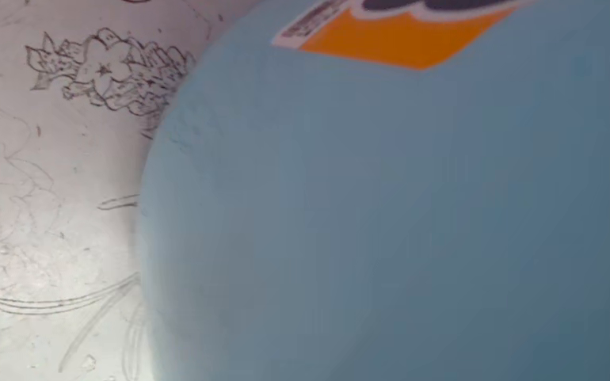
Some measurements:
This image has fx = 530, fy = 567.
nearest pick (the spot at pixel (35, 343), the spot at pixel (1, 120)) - the spot at pixel (1, 120)
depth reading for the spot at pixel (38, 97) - 6.9 in
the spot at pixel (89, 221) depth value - 7.8 in
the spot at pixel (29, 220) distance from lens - 7.3 in
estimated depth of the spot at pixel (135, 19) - 7.2 in
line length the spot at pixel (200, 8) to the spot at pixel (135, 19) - 1.0 in
